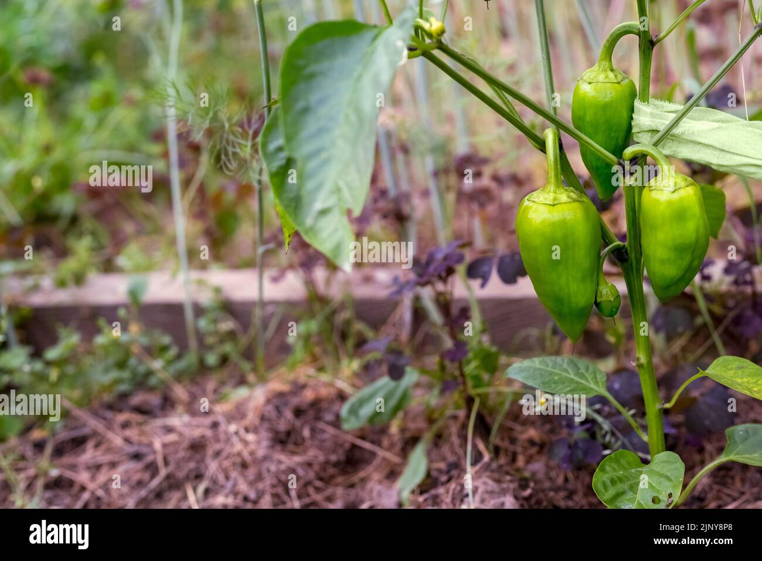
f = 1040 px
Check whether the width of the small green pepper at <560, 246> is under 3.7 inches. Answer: yes
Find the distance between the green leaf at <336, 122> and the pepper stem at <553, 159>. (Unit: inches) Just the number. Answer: 5.1
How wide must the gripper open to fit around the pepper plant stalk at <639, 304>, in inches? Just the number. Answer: 0.3
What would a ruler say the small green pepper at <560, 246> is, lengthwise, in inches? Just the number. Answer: 4.5
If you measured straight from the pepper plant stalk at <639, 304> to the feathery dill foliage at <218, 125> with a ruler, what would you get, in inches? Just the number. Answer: 15.2
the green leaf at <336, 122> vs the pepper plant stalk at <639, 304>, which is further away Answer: pepper plant stalk
